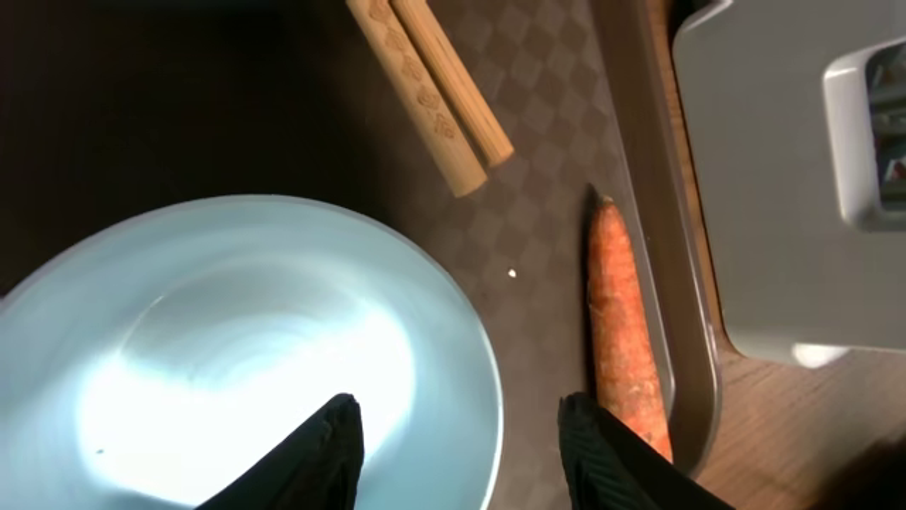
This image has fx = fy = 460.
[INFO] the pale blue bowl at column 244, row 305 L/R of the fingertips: left
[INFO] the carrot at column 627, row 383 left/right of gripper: right
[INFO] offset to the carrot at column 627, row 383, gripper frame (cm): right by 6.7, down by 5.1, forward by 6.8
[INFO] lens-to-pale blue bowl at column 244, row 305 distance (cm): 13.6
